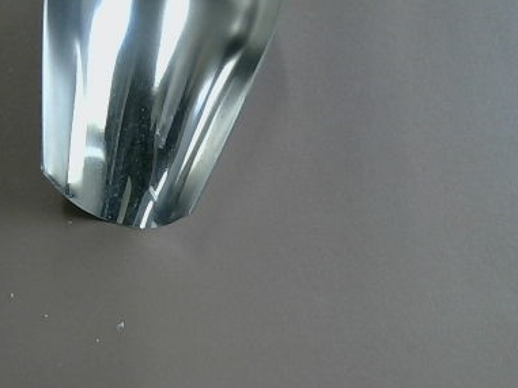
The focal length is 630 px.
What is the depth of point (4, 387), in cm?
29.5
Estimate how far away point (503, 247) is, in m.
0.28
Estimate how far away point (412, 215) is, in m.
0.29
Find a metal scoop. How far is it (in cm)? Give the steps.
Position in the image: (152, 84)
Endpoints: (41, 81), (253, 81)
Size in the image = 253 − 41 = 212 px
Real size ≈ 8.9 cm
Distance from the camera = focal length × real size / size in the image = 630 × 8.9 / 212 = 26.4 cm
